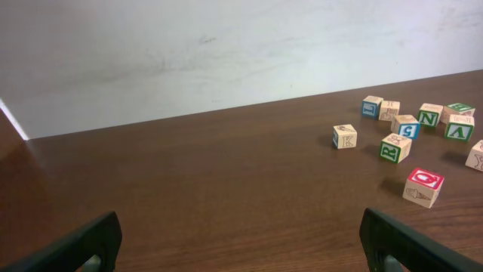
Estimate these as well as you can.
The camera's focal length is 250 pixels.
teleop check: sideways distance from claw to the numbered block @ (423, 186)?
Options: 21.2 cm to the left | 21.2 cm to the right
21.2 cm to the right
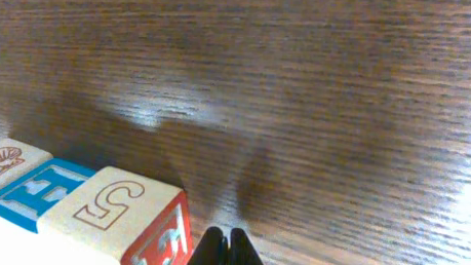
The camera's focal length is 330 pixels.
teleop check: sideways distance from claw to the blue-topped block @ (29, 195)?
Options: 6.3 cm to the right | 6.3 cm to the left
6.3 cm to the left
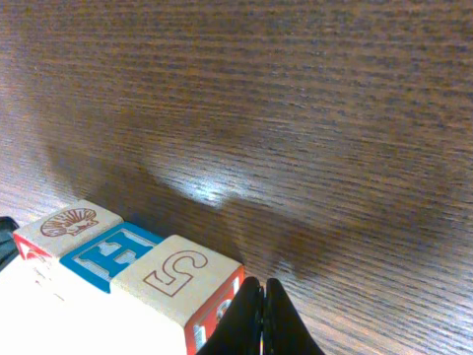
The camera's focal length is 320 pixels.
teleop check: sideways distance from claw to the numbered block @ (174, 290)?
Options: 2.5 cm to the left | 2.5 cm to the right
2.5 cm to the left
